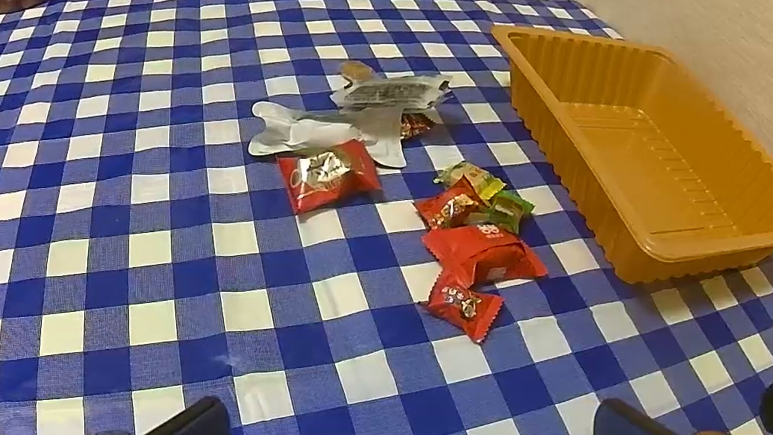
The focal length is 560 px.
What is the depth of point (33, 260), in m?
0.296
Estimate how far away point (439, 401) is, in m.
0.291
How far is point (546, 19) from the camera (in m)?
0.652
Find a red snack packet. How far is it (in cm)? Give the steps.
Pixel: (321, 177)
Endpoints: (286, 185), (371, 158)
Apparent span = sqrt((371 - 286)^2 + (185 - 158)^2) = 89 px
Real span: about 6.2 cm
Distance from the camera = focal length * real span / apparent span = 560 * 6.2 / 89 = 39.0 cm
